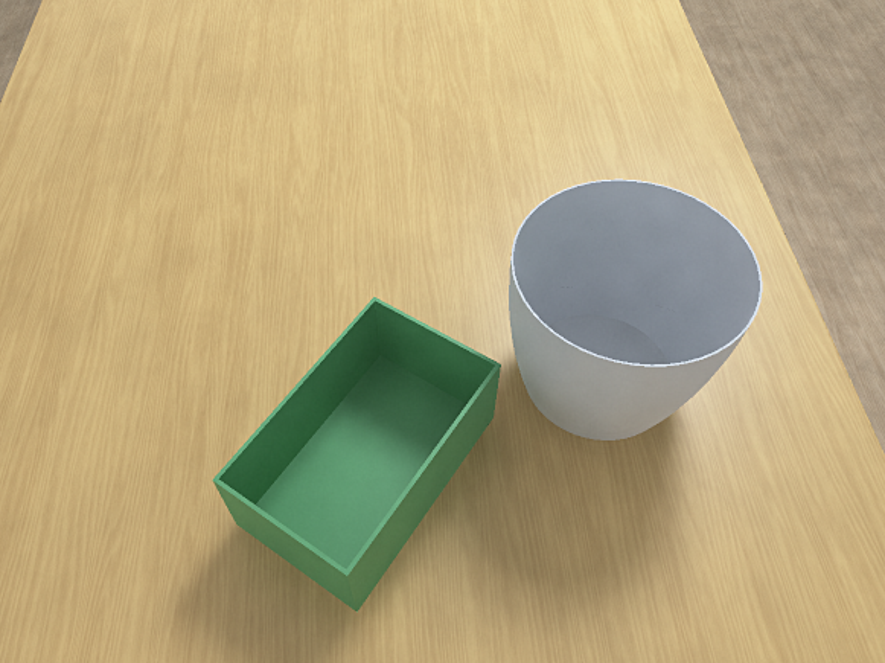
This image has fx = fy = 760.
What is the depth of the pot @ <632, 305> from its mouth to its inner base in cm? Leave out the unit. 10.8
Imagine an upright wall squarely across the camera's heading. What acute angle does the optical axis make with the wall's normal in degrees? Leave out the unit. 55
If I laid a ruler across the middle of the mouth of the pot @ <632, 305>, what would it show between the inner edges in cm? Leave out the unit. 12.7
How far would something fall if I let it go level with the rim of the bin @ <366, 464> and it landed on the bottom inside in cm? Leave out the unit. 6.0
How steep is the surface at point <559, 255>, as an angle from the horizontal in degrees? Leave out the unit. 81
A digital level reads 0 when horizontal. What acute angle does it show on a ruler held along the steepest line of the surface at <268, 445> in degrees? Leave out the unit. 90
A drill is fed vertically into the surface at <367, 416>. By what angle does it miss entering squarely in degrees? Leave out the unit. 0
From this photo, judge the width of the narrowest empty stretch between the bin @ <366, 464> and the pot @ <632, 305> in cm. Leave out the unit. 1.4
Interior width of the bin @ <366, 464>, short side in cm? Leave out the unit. 8.4
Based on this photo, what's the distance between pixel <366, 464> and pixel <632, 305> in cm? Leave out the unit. 20.6
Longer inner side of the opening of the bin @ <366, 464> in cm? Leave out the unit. 14.1
